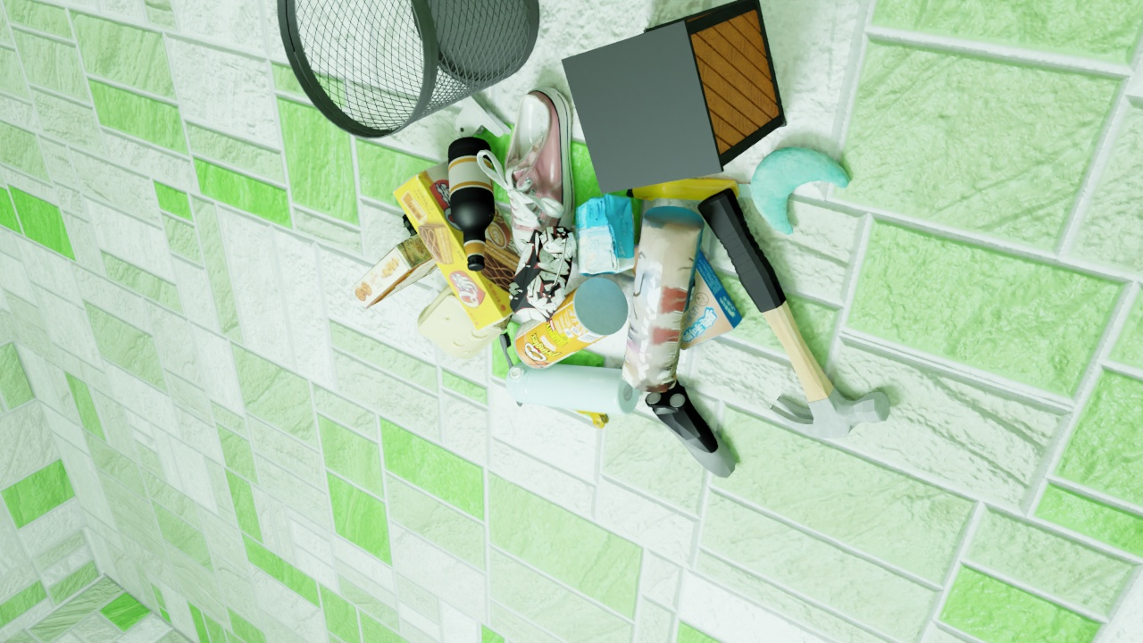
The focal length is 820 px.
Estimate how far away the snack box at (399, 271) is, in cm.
121.3
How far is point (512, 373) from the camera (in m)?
1.268
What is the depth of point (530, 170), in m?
1.019
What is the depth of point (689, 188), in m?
0.970
